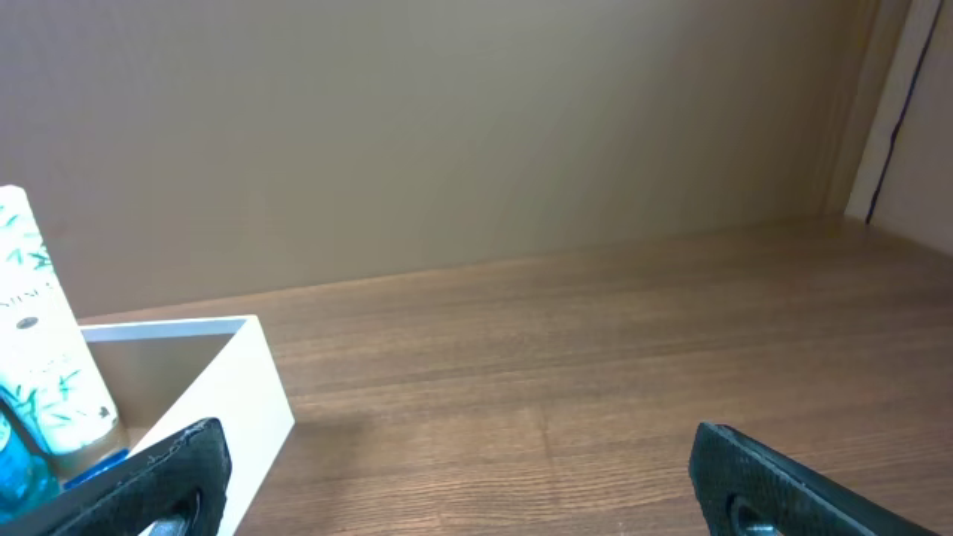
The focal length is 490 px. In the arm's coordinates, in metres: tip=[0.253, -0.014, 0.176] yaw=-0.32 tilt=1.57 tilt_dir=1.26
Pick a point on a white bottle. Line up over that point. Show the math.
White bottle: pixel (54, 392)
Spot straight below the gripper: below the picture
Error right in the picture ≈ -0.306 m
Error up in the picture ≈ 0.190 m
Picture right, in the arm's axes = (cos(yaw), sin(yaw)) = (cos(-0.32), sin(-0.32)) = (0.949, -0.315)
Picture up, in the arm's axes = (-sin(yaw), cos(yaw)) = (0.315, 0.949)
Move = error right · picture right + error up · picture up = -0.306 · (0.949, -0.315) + 0.190 · (0.315, 0.949) = (-0.231, 0.277) m
New position = tip + move = (0.253, -0.014) + (-0.231, 0.277) = (0.022, 0.263) m
Distance to move = √((-0.231)² + 0.277²) = 0.361 m
Already lined up (within 0.02 m)? 0.361 ≥ 0.02, so no
